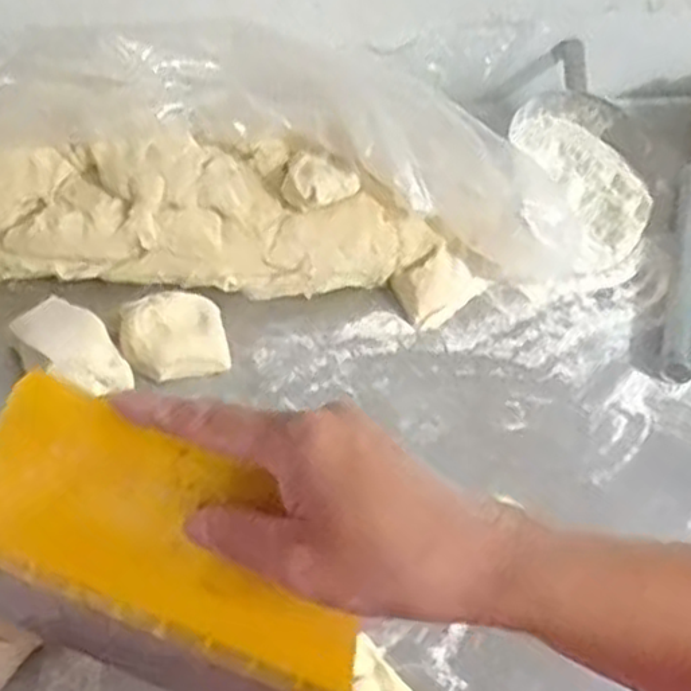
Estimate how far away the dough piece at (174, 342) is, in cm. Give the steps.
Endpoints: (118, 337), (226, 337)
Actual span ≈ 8.5 cm
Span in pixels = 226 - 118 = 108 px
Focal length ≈ 930 px
Depth = focal length * actual span / span in pixels = 930 * 8.5 / 108 = 73.2 cm
